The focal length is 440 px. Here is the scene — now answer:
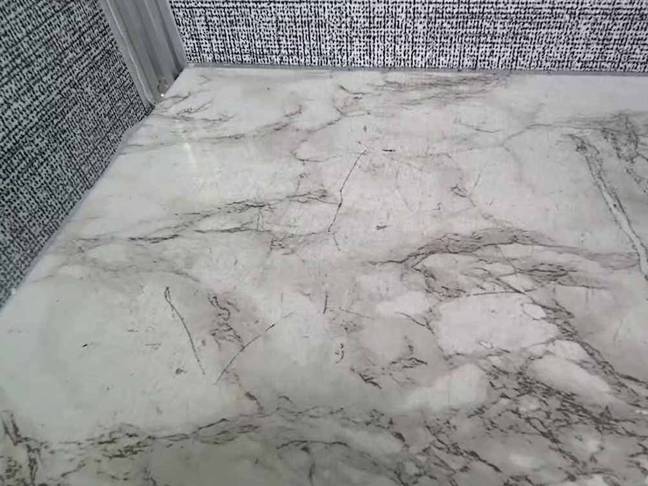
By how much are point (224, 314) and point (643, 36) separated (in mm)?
409

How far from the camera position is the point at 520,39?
391mm

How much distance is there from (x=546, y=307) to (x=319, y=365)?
0.117 m

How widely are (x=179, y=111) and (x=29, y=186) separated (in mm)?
120

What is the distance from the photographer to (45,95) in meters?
0.360

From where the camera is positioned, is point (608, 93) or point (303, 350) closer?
point (303, 350)

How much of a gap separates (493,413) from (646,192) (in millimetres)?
177

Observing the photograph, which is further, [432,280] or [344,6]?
[344,6]

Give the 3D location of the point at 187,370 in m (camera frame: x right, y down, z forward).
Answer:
(-0.064, 0.058, 0.210)

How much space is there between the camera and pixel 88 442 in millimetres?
191

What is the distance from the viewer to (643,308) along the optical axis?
203 mm

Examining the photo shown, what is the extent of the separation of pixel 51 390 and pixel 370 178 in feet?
0.678

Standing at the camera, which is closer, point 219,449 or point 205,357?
point 219,449

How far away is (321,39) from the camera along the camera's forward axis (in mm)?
429

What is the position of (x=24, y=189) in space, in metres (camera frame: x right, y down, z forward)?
(-0.216, -0.034, 0.341)

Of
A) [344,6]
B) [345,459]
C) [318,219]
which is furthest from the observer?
[344,6]

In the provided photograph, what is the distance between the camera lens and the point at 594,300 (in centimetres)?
20.9

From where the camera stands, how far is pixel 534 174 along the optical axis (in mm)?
275

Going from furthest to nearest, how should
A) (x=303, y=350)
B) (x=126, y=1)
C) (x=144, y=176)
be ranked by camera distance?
(x=126, y=1), (x=144, y=176), (x=303, y=350)

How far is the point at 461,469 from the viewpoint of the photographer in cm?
16.5

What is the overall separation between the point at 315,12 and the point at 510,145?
22.4cm

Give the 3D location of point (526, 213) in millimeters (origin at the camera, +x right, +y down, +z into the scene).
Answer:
(123, -15, 254)

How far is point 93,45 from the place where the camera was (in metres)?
0.405
